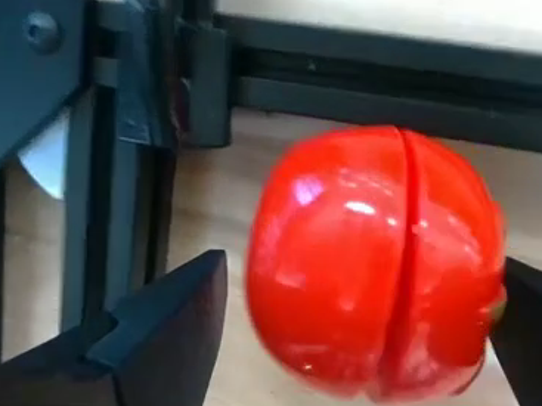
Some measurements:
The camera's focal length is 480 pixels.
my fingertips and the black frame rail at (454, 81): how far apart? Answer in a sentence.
That's about 4.8 centimetres.

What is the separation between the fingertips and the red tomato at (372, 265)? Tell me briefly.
About 3.0 centimetres.

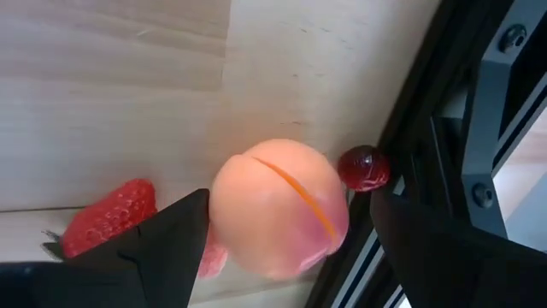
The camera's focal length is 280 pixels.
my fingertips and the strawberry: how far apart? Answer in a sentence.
That's about 6.9 centimetres.

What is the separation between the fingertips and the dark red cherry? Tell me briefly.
About 3.7 centimetres.

